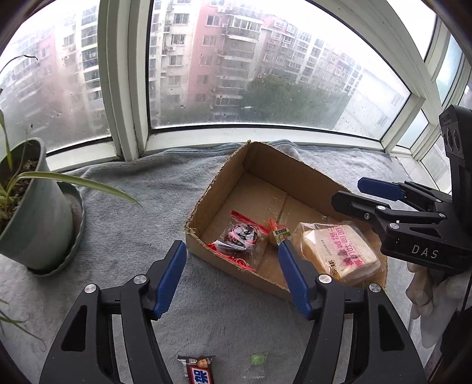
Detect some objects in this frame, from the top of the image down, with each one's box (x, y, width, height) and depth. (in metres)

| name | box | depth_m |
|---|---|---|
| cardboard box | [186, 142, 201, 158] | 0.285 |
| red plastic snack package | [207, 211, 62, 60] | 0.182 |
| red plastic snack package | [269, 219, 22, 27] | 0.215 |
| packaged bread | [293, 222, 88, 63] | 0.177 |

